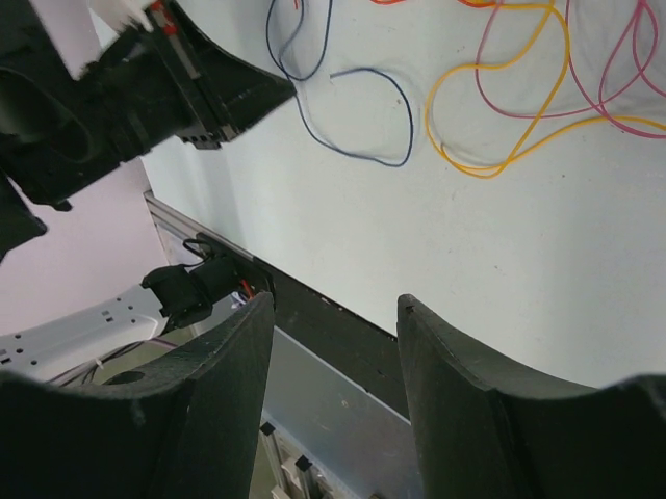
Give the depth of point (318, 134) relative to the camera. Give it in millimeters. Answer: 379mm
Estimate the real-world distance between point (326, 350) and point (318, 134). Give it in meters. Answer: 0.308m
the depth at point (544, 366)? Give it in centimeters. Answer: 31.8cm
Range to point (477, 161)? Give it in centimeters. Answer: 28.0cm
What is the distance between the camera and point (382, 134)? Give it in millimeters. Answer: 327mm
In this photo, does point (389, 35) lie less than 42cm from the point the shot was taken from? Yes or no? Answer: yes
